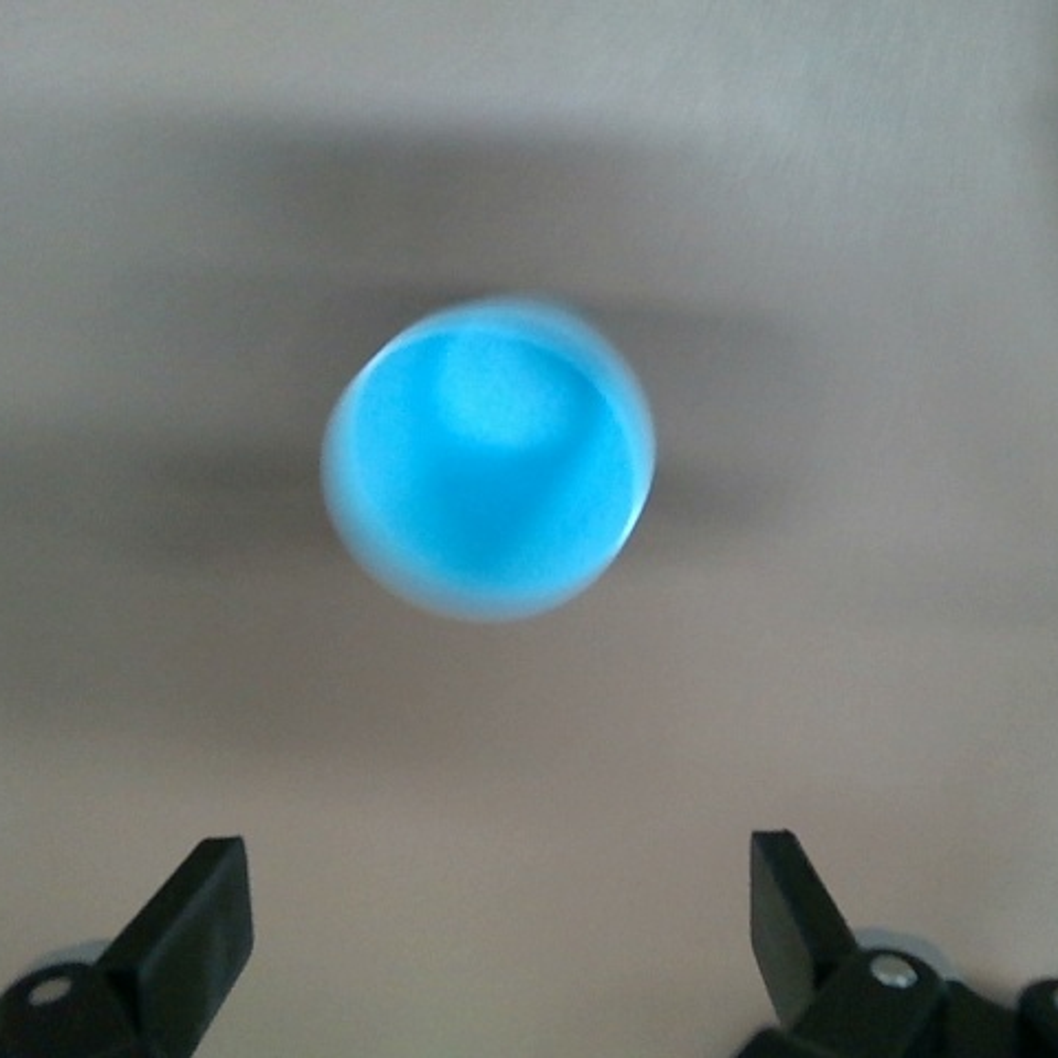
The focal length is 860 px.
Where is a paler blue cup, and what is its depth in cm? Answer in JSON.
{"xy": [492, 441], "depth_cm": 28.5}
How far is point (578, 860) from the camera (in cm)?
37.4
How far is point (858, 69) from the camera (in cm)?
24.3
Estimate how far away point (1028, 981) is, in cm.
39.5
